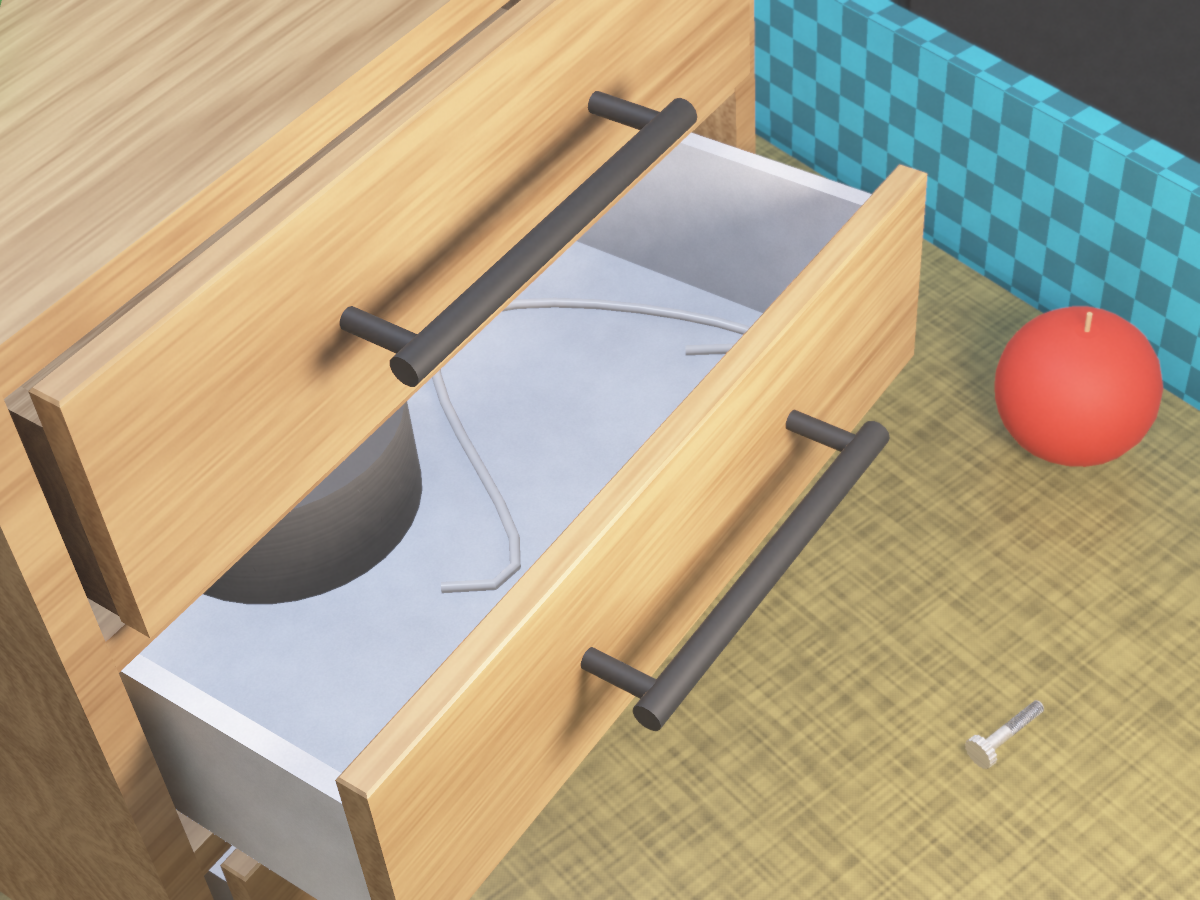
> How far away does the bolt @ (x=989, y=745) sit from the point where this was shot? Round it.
approx. 75 cm
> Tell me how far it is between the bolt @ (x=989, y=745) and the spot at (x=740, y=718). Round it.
approx. 11 cm
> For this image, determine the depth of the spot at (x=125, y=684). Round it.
approx. 56 cm
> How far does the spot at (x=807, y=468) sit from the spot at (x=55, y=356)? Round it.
approx. 32 cm
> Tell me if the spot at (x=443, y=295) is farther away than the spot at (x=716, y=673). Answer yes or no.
no
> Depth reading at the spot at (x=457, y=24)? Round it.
approx. 55 cm
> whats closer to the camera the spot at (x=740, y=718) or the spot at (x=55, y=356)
the spot at (x=55, y=356)
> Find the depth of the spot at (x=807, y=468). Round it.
approx. 69 cm
